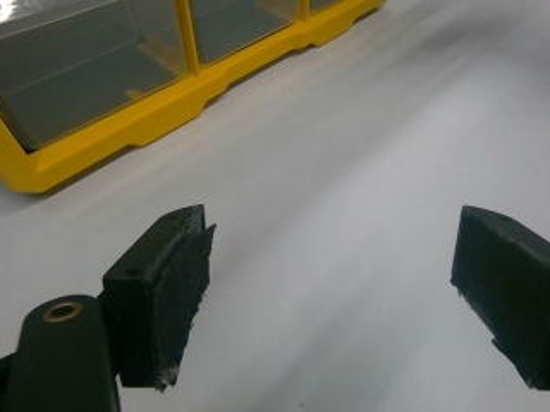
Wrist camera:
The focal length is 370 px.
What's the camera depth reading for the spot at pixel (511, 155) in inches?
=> Estimated at 10.5 in.
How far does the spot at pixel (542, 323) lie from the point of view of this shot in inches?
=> Looks like 2.7 in.
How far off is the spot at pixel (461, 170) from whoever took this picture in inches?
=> It's 10.1 in away.
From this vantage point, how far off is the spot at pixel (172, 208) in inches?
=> 9.2 in.
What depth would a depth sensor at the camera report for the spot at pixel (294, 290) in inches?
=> I'd estimate 7.9 in.
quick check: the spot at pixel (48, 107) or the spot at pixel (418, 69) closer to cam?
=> The closer one is the spot at pixel (48, 107).
